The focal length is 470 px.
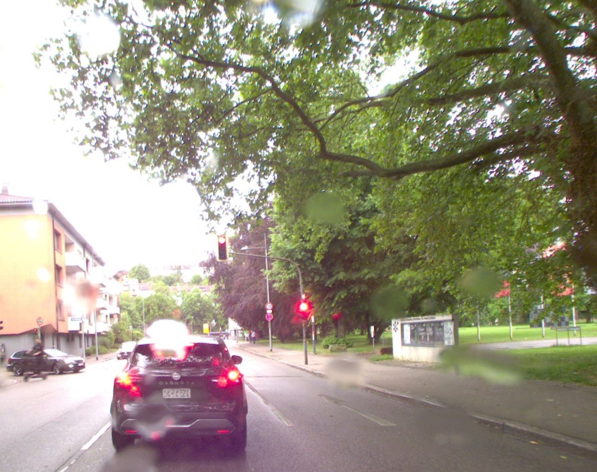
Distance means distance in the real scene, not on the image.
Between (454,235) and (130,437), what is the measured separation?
1672 centimetres

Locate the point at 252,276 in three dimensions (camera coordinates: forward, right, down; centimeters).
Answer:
(5048, -511, 425)

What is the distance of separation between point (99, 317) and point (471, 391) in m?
46.9

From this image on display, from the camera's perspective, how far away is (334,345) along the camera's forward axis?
101ft

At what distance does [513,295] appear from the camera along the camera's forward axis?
22257mm

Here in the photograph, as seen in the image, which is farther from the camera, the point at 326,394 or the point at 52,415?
the point at 326,394

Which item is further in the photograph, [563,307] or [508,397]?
[563,307]

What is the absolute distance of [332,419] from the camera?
8.53 metres

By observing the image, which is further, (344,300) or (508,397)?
(344,300)

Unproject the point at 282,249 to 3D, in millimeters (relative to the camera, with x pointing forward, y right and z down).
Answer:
(34120, -1330, 1020)

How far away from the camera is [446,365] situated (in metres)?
16.5

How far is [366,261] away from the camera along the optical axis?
3455 centimetres

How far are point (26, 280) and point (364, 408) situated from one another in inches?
1175

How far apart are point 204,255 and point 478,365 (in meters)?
54.9

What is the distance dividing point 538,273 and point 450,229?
3.77 m

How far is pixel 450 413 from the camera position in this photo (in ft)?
31.1

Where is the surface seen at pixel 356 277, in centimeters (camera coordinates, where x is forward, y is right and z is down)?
(3445, 375, 301)

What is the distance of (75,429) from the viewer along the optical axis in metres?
6.95

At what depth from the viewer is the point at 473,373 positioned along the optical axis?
14.5m

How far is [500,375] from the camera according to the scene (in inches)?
527

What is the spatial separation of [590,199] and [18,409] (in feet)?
43.1

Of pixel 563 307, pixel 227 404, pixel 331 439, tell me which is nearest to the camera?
pixel 227 404

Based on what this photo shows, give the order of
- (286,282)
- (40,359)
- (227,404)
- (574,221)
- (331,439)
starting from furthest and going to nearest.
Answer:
(286,282) > (40,359) > (574,221) > (331,439) > (227,404)
